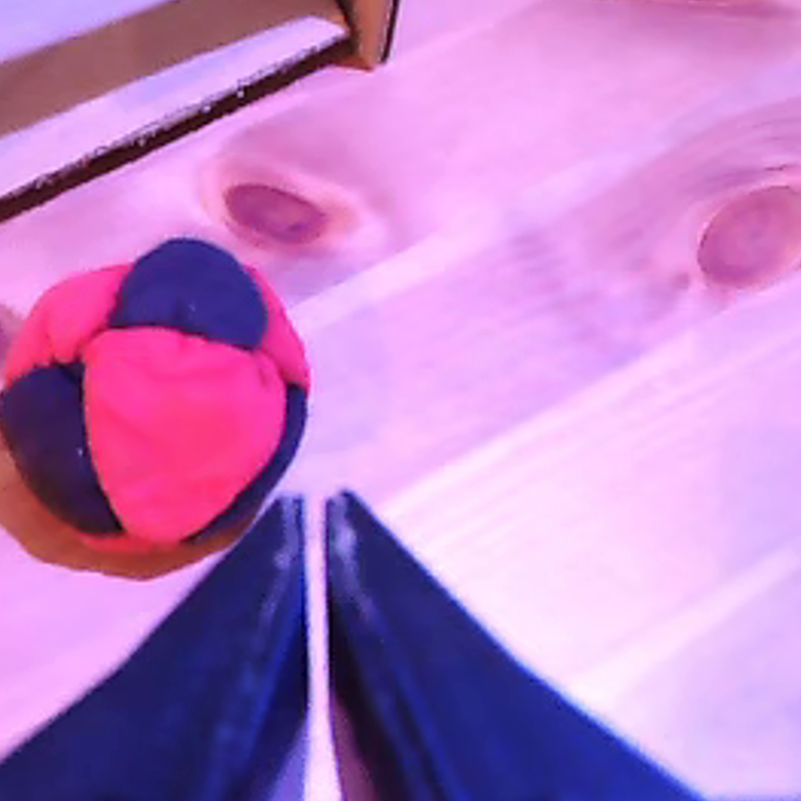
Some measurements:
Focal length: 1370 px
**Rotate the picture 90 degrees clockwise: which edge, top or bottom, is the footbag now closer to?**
top

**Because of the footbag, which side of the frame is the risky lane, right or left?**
left

